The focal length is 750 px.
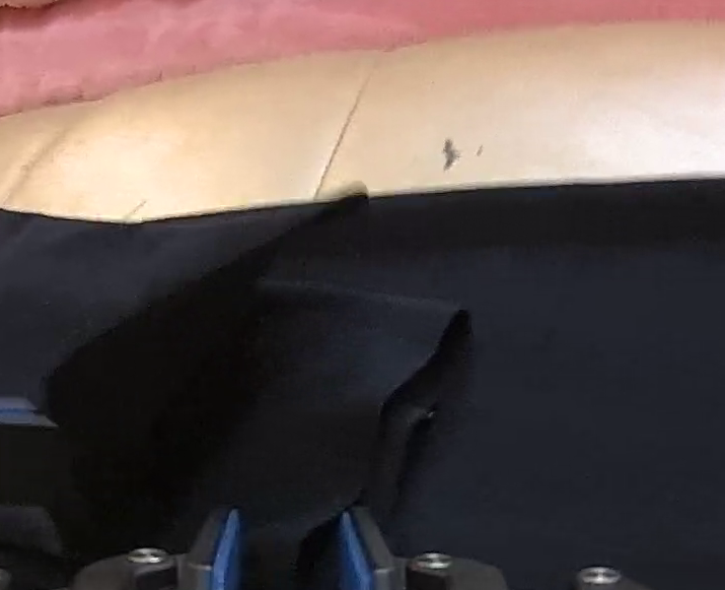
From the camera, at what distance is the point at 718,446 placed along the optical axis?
0.17 m

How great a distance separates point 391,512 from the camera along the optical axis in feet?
0.58

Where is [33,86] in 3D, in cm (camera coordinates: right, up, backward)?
(-23.0, 15.2, -49.2)

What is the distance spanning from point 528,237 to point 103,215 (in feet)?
0.67

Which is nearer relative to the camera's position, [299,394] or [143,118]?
[299,394]

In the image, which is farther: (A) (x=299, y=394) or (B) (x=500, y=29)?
(B) (x=500, y=29)

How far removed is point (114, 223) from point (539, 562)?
22.0 centimetres

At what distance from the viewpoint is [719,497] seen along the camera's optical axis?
157mm

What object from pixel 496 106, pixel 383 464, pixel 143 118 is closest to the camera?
pixel 383 464

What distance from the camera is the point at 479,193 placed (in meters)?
0.25

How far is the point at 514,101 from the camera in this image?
295mm

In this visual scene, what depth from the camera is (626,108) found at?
0.887 feet

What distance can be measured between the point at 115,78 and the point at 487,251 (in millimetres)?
322

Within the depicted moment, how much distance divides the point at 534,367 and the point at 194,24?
33.7 centimetres

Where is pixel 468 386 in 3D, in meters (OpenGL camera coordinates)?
(0.029, -0.024, -0.201)

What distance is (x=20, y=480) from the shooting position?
153 millimetres

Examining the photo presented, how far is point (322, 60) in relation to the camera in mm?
371

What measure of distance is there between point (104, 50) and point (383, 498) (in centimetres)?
39.9

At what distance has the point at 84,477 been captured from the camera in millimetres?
168

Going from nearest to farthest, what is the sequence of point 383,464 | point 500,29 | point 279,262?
1. point 383,464
2. point 279,262
3. point 500,29

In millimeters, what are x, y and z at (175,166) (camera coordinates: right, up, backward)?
(-87, 61, -347)

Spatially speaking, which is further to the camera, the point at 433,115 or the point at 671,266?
the point at 433,115

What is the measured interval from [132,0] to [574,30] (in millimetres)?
298
